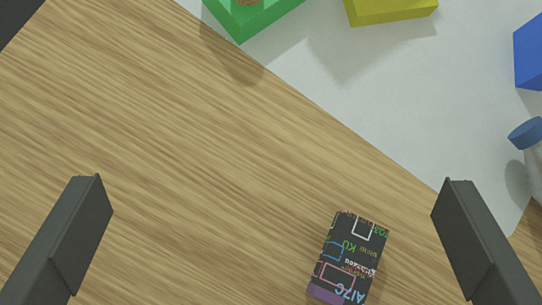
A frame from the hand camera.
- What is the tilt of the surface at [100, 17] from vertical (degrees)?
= 90
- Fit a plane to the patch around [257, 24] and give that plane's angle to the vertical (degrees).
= 0
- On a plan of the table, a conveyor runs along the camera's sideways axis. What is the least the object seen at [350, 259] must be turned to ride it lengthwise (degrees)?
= 66
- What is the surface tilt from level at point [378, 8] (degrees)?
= 2
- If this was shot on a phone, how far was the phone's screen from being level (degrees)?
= 15
